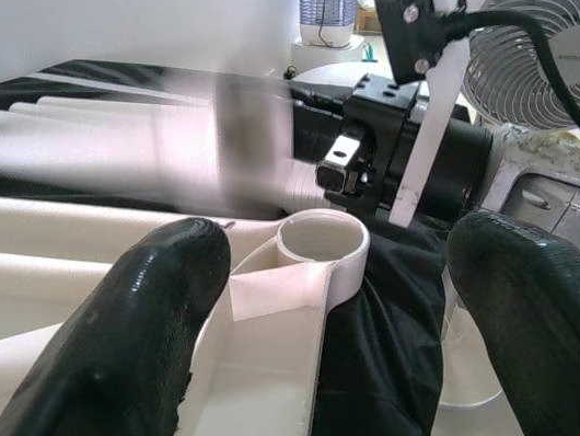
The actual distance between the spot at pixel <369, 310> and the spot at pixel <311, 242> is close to 5.1 cm.
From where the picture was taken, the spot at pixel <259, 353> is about 19.7 cm away.
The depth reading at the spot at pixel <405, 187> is 20.5 cm.
